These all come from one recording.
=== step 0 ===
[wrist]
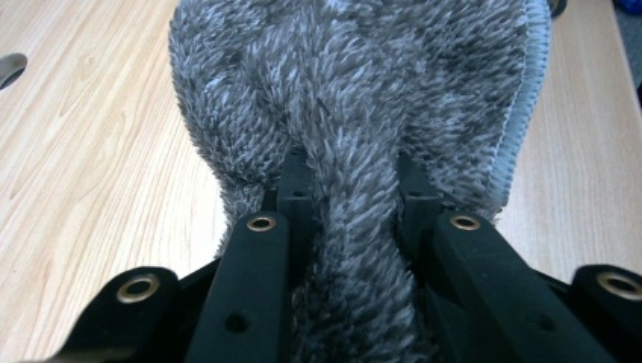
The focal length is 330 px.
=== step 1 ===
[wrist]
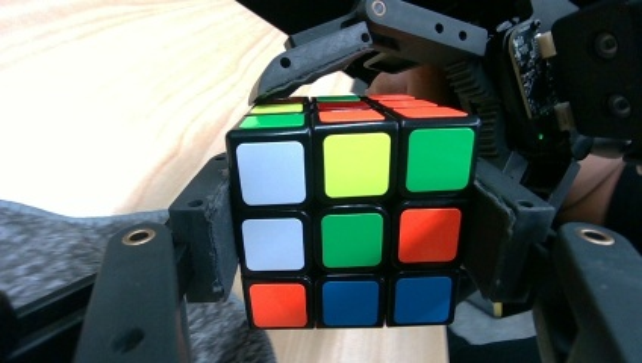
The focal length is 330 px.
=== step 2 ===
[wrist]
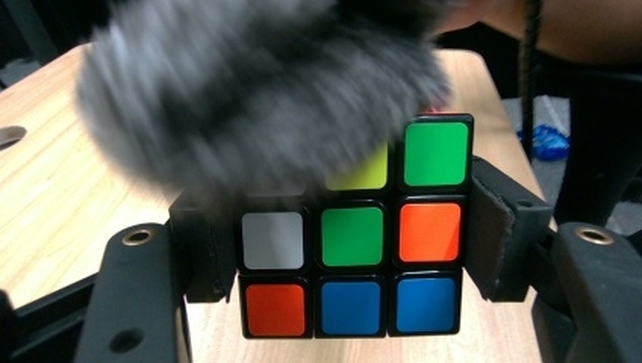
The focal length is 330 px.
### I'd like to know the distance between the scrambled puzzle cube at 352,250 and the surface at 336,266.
0.6 centimeters

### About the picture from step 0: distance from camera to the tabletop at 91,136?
25.8 centimeters

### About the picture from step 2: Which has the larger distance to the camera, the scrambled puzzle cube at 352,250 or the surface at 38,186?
the surface at 38,186

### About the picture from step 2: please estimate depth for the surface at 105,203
26.6 centimeters

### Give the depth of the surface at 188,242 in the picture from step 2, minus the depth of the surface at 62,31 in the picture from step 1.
-15.9 centimeters

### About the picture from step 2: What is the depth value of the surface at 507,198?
7.5 centimeters

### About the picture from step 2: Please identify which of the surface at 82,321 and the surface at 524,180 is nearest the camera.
the surface at 82,321

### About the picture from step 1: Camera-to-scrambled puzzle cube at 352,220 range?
8.6 centimeters

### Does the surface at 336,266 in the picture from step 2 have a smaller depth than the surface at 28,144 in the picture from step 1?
yes

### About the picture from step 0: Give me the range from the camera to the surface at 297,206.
8.3 centimeters

